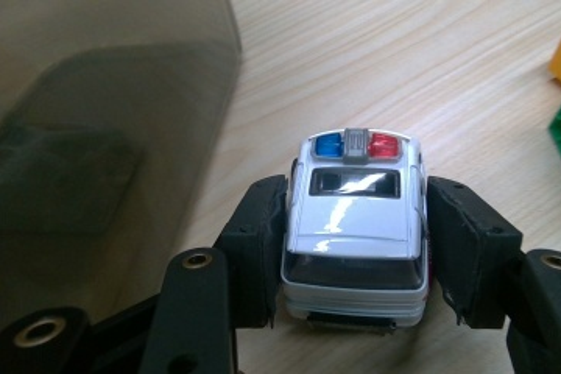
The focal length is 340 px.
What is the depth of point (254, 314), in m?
0.075
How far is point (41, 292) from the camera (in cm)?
11.8
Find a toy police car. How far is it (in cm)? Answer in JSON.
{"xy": [354, 268], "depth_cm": 7.6}
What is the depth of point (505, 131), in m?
0.131
